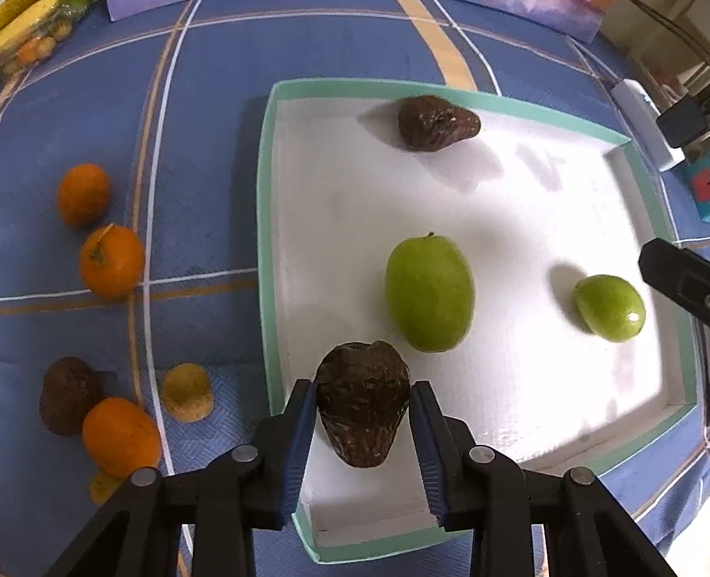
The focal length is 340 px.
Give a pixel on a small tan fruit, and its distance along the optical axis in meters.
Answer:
(186, 390), 0.122 meters

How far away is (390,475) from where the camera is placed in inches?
5.53

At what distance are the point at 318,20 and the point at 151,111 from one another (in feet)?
0.477

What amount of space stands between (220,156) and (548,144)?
0.223m

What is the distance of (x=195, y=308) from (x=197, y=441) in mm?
62

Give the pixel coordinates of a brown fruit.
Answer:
(69, 394)

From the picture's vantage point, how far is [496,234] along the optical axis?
7.07 inches

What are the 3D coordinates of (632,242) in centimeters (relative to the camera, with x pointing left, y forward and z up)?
(-21.8, 20.3, 3.8)

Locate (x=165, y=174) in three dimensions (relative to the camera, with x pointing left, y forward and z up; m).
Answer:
(0.105, 0.161, 0.064)

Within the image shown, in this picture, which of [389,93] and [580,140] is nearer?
[389,93]

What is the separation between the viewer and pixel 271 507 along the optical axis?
60 millimetres

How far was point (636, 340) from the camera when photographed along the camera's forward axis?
0.594 ft

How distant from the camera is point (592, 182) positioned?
209 mm

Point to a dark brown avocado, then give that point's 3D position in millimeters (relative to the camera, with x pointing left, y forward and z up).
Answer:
[437,122], at (-43, 162, 88)

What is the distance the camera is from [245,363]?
145 mm

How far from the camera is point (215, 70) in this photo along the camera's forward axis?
0.181 m

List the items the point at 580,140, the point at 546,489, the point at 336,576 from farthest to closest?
the point at 580,140 > the point at 336,576 > the point at 546,489

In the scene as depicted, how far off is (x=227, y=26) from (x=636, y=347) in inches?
15.32

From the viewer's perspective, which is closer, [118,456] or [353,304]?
[118,456]

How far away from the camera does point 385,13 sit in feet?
0.729
